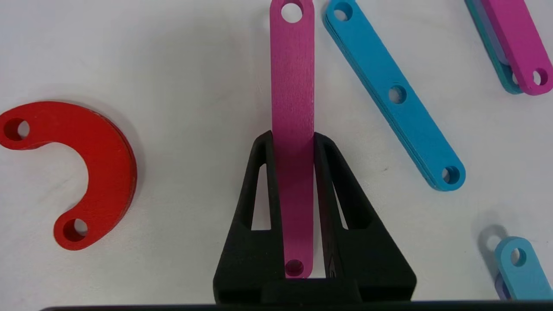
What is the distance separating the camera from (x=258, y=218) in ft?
0.456

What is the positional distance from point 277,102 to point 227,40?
0.051 metres

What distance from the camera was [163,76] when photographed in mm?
138

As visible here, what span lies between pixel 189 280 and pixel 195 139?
6.8 centimetres

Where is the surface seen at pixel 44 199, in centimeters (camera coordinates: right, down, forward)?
(-10.7, 2.1, 12.9)

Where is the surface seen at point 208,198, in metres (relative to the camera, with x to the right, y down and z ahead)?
(-0.032, 0.022, 0.137)

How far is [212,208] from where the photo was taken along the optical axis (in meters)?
0.137

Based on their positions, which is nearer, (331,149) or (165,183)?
(331,149)

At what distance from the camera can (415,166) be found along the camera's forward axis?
0.150 meters

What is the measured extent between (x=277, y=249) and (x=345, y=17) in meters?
0.129

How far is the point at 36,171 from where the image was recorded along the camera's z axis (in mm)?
129

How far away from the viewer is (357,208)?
90mm

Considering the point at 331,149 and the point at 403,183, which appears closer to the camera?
the point at 331,149

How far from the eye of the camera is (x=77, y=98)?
0.133 metres

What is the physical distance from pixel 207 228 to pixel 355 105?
0.099 metres

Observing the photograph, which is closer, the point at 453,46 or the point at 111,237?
the point at 111,237

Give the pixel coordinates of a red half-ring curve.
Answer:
(100,156)

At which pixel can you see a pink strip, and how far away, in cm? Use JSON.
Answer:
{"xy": [292, 65], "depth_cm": 11.5}

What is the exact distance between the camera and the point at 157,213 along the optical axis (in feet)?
0.439
